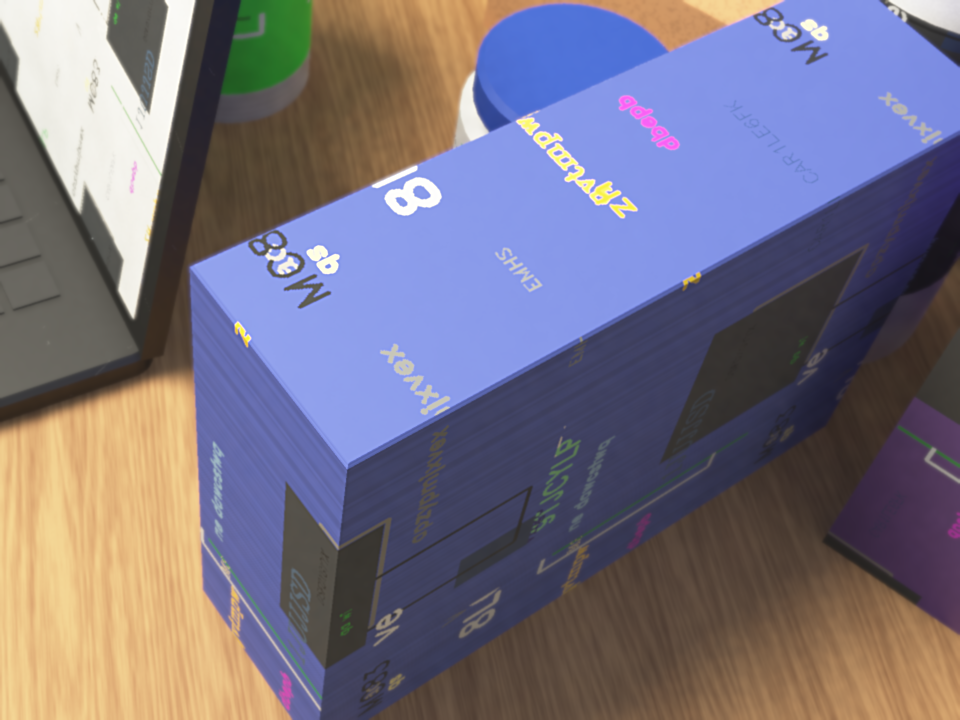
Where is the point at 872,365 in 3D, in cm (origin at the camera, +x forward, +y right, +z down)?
(54.0, 14.4, 0.2)

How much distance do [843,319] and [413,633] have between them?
0.521 ft

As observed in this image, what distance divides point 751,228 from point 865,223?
51mm

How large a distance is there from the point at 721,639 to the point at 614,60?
0.603ft

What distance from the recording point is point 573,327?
33.1cm

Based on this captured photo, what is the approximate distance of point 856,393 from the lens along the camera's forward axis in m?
0.531

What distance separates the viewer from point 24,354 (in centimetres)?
48.0

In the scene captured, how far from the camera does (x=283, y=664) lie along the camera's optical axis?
41.1 cm

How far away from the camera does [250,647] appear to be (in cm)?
43.4

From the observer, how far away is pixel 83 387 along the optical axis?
0.483 meters

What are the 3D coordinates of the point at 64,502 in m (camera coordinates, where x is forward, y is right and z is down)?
(0.464, -0.131, 0.045)

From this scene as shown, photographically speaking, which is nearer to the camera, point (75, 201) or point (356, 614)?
point (356, 614)

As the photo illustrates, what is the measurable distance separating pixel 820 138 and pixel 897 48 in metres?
0.047

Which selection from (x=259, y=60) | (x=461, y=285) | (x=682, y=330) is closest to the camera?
(x=461, y=285)

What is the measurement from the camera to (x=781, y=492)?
0.502 m

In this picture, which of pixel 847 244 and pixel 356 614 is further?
pixel 847 244

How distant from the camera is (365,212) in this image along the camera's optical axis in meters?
0.343

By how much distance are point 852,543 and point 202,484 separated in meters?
0.215

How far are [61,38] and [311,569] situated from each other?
8.96 inches

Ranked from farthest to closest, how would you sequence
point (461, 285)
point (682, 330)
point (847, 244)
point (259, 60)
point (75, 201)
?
1. point (259, 60)
2. point (75, 201)
3. point (847, 244)
4. point (682, 330)
5. point (461, 285)

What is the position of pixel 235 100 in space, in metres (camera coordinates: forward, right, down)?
(0.561, -0.093, -0.099)

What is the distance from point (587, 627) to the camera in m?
0.462
